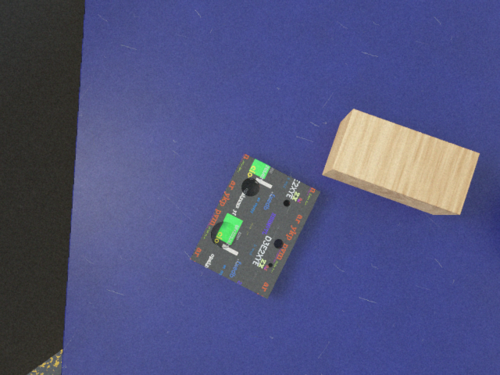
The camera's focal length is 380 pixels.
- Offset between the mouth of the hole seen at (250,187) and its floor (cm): 2
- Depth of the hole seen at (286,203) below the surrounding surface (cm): 2
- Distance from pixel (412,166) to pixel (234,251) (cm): 24
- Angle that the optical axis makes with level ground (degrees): 86
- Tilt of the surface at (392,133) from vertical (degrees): 90
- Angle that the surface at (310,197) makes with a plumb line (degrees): 90
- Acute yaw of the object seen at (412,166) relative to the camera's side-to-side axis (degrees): 20
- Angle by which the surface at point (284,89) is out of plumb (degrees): 90
